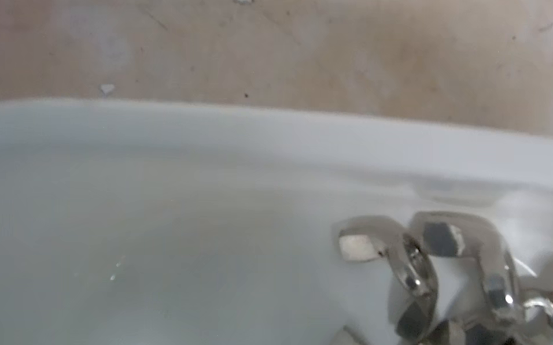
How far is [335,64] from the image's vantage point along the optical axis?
0.363ft

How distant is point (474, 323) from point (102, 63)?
124mm

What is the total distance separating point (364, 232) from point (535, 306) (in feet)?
0.163

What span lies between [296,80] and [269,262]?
0.159ft

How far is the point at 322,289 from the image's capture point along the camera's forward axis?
0.108m

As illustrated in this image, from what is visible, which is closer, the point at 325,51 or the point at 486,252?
the point at 486,252

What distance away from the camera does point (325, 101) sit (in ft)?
0.364

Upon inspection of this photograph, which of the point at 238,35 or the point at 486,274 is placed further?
the point at 238,35

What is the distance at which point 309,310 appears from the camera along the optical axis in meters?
0.108

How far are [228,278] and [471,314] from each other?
68 mm

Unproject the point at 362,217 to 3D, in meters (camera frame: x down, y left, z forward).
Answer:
(0.012, -0.024, 0.105)

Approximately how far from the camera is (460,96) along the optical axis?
0.102m

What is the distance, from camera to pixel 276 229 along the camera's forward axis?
4.35 inches

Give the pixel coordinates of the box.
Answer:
(188, 124)

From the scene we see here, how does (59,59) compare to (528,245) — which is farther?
(59,59)

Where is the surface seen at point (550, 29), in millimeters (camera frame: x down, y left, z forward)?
(-38, -76, 96)

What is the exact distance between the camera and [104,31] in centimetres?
12.7

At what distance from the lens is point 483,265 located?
0.090 metres
